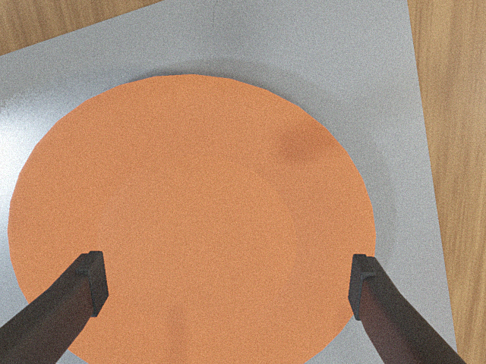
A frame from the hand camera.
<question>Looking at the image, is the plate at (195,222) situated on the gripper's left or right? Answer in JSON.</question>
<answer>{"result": "left"}</answer>
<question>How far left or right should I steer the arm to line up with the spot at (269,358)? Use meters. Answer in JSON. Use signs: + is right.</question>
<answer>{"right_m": 0.024}</answer>
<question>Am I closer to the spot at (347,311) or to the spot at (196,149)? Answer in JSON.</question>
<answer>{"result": "spot at (196,149)"}</answer>
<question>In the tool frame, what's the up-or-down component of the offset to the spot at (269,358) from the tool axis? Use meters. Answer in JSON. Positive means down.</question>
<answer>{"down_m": 0.138}</answer>
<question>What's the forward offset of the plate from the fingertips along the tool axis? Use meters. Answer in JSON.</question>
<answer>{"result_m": 0.099}</answer>
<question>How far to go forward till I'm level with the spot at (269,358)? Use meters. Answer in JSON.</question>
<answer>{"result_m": 0.092}</answer>
